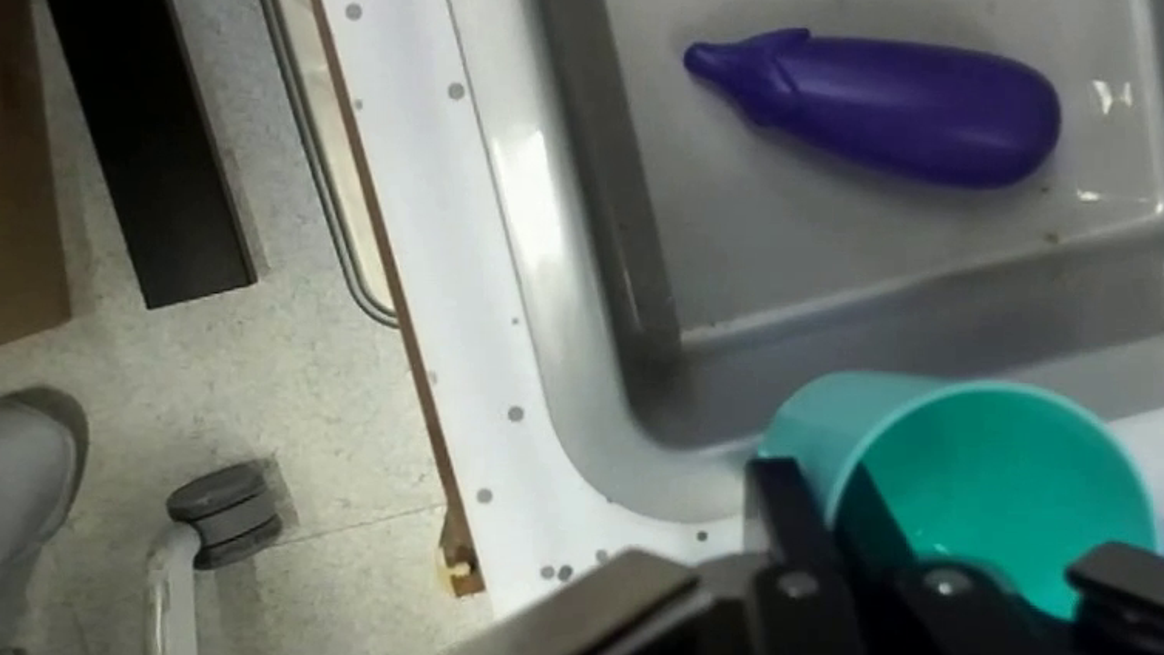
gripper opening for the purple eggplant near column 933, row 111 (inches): 1.0
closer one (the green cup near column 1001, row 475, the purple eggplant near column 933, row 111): green cup
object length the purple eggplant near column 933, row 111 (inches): 3.2
